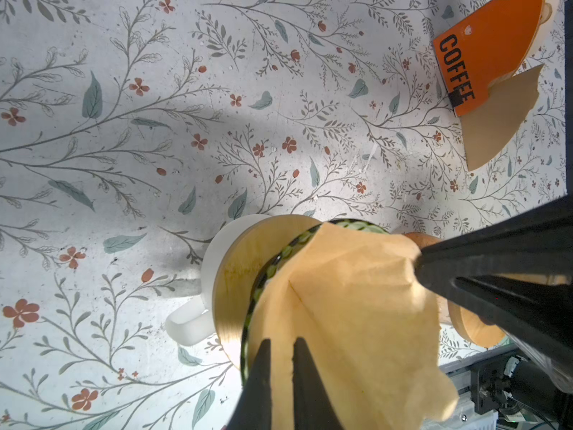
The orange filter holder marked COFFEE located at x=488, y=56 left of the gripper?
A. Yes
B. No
B.

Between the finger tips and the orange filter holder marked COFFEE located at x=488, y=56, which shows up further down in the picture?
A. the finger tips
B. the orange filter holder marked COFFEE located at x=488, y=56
A.

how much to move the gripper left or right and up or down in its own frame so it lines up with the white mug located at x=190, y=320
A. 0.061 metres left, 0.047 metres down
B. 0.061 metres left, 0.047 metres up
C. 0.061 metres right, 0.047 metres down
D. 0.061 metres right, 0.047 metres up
A.

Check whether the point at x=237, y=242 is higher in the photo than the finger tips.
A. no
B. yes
B.

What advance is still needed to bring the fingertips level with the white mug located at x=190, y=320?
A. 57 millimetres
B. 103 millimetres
A.

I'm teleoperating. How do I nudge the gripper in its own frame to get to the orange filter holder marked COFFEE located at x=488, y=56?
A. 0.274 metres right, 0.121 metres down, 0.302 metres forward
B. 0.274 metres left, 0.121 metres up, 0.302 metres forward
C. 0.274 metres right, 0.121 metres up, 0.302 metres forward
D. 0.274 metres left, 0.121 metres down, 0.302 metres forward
C.

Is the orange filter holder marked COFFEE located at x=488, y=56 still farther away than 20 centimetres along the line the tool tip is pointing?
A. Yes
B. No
A.

